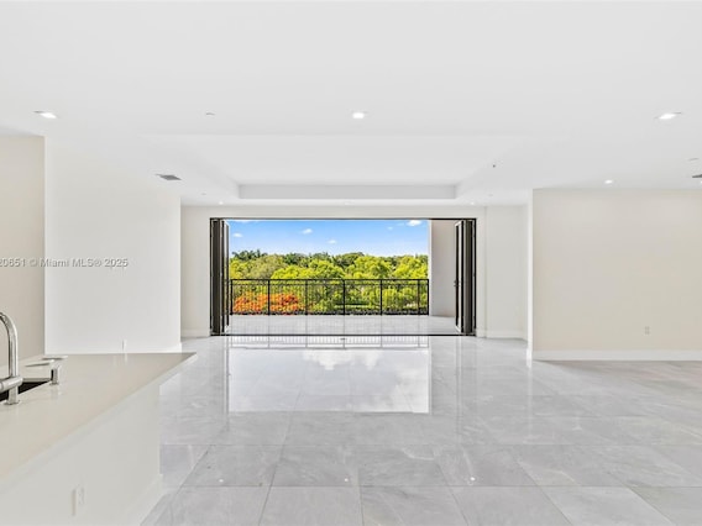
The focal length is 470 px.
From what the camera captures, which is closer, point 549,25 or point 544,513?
point 549,25

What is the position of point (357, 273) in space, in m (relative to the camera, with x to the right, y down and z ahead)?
(0.21, 0.32, 14.38)

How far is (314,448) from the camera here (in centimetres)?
359

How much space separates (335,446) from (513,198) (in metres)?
5.53

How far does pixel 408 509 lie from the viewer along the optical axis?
270cm

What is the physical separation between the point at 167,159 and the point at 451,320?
8156mm

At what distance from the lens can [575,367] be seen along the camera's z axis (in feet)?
20.9

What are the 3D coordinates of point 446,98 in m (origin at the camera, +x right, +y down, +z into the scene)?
(0.62, -1.07, 3.06)

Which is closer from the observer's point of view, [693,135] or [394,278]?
[693,135]

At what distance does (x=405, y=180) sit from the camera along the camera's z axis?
7.30 meters

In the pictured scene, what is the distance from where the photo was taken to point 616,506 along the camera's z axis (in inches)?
106

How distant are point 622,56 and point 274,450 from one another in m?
3.37

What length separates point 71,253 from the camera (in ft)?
15.5

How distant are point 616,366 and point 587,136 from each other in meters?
3.93

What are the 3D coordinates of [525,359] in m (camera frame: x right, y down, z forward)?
(2.56, 1.42, 6.84)

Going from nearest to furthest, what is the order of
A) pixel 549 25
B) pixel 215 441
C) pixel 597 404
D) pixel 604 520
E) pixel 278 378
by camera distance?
pixel 549 25 → pixel 604 520 → pixel 215 441 → pixel 597 404 → pixel 278 378

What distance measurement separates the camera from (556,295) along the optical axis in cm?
690

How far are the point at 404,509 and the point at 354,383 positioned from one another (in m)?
2.85

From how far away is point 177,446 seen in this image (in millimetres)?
3656

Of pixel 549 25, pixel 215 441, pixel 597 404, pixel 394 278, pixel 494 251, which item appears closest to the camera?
pixel 549 25

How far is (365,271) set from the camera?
47.1 feet

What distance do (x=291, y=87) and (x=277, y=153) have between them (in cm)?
266

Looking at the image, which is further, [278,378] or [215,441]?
[278,378]
